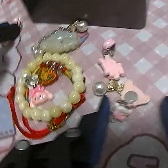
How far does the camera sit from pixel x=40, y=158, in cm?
7.9cm
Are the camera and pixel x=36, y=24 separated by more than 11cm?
yes
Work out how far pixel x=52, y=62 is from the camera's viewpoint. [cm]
15.7cm
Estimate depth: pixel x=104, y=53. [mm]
153mm
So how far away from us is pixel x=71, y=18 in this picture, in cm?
17.7cm
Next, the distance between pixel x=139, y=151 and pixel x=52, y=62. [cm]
10.4cm
